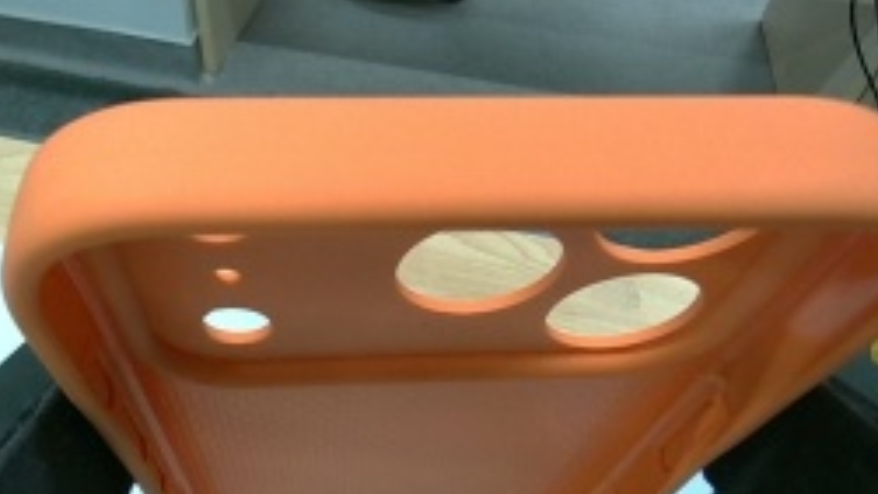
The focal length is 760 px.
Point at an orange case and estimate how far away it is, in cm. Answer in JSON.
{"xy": [397, 439], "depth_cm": 9.4}
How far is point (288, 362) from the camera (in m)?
0.080
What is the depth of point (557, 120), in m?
0.053
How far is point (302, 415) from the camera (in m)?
0.087
